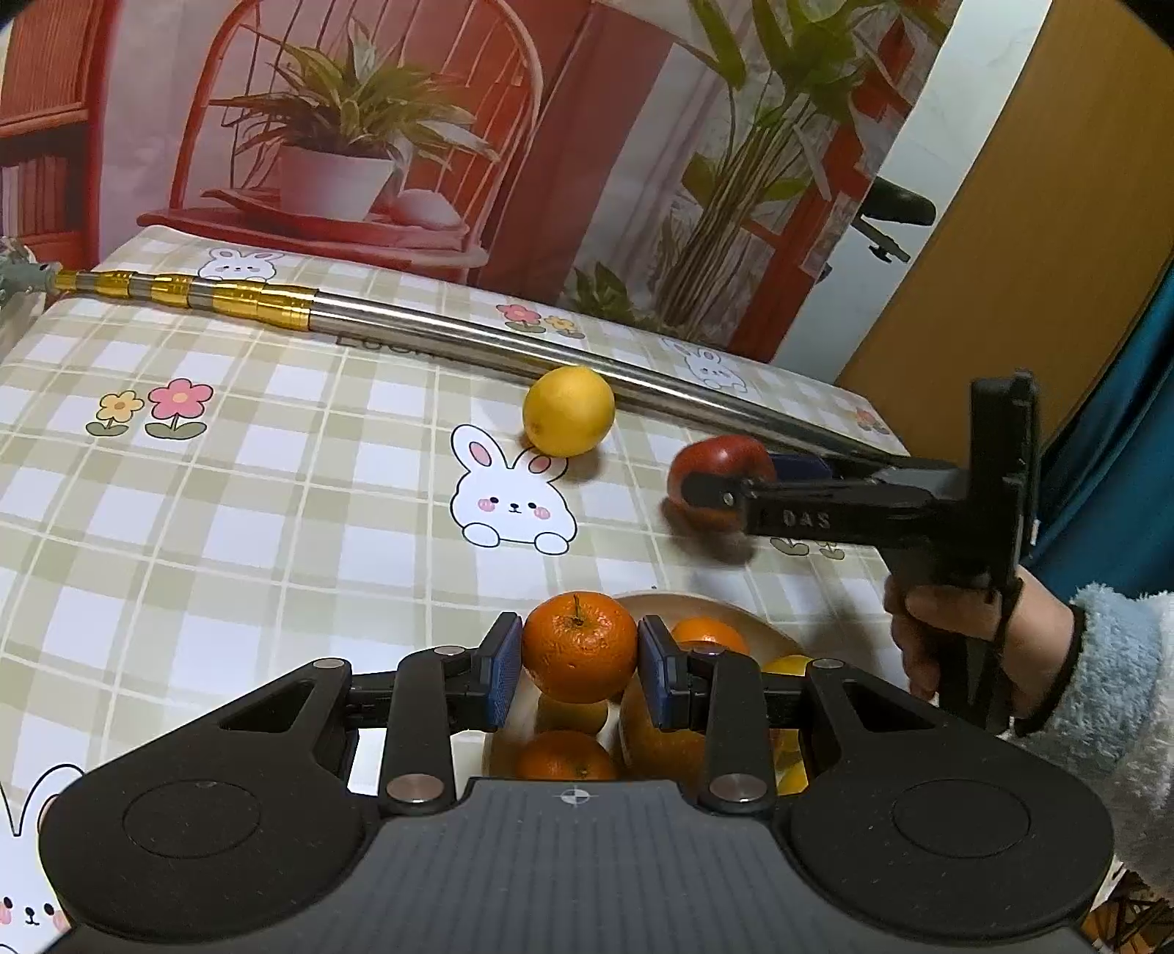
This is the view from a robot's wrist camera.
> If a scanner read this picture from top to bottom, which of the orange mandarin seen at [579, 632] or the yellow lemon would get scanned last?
the orange mandarin
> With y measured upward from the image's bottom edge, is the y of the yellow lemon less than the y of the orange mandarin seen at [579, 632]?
no
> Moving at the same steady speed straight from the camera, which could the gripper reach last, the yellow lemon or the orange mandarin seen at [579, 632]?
the yellow lemon
